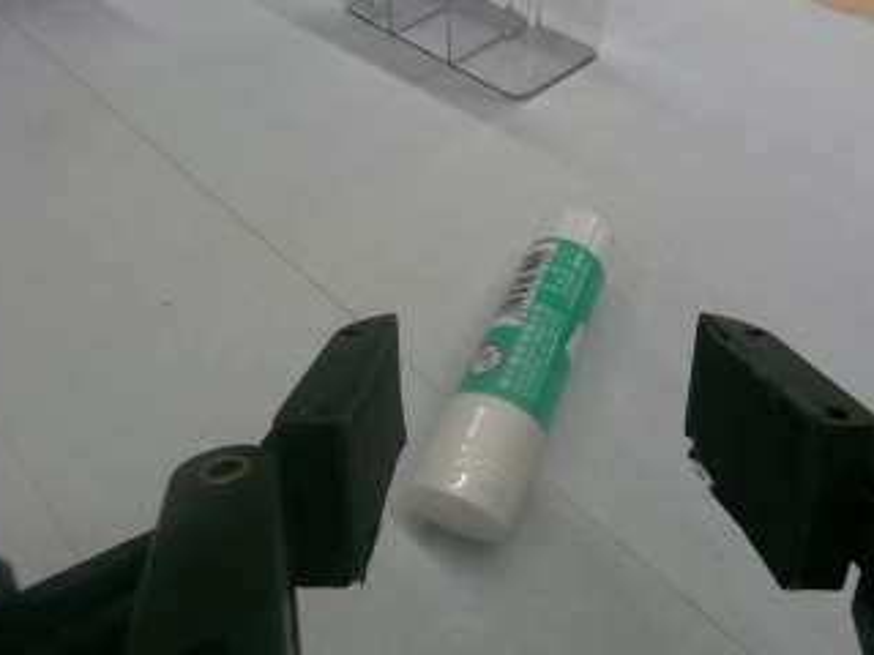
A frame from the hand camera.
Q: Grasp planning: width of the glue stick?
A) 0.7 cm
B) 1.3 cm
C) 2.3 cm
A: C)
